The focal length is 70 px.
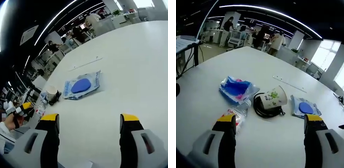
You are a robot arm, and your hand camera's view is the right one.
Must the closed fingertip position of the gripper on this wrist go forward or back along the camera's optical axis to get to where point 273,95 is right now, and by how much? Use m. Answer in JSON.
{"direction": "forward", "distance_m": 0.107}

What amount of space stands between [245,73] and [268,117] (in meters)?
0.268

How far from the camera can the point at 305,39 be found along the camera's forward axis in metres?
4.827

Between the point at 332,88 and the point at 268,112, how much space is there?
2830mm

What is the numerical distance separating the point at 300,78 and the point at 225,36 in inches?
136.79

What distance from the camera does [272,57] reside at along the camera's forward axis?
0.901 metres

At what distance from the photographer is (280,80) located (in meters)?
0.478

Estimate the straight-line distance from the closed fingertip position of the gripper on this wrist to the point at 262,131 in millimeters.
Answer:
115

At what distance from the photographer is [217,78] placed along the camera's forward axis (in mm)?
301

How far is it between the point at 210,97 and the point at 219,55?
0.395m

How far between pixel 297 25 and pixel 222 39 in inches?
186.89

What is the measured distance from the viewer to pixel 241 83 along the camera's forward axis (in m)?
0.227

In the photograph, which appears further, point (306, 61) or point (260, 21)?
point (260, 21)

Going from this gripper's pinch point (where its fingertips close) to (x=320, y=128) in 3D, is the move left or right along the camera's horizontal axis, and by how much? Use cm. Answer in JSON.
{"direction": "right", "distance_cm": 5.3}

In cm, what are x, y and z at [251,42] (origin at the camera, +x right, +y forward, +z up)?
(-31.8, 220.6, 140.2)

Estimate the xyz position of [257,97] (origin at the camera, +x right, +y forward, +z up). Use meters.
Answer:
(-0.012, 0.286, -0.052)

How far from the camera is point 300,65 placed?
313.9cm

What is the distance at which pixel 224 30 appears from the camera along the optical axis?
239.2 cm

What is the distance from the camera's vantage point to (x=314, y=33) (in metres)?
2.858

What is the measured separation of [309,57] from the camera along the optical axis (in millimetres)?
3728

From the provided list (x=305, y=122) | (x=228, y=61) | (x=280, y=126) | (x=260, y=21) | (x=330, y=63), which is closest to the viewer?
(x=305, y=122)

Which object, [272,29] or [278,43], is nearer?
[278,43]

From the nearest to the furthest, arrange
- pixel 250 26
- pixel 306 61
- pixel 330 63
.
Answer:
pixel 330 63 < pixel 250 26 < pixel 306 61

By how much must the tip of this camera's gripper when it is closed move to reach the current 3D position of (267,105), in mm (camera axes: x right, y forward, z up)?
(10, 103, -19)

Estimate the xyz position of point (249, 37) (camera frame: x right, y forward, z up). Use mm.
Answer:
(-775, 4248, 3126)

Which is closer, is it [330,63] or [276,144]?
[276,144]

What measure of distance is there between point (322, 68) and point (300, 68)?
1.127m
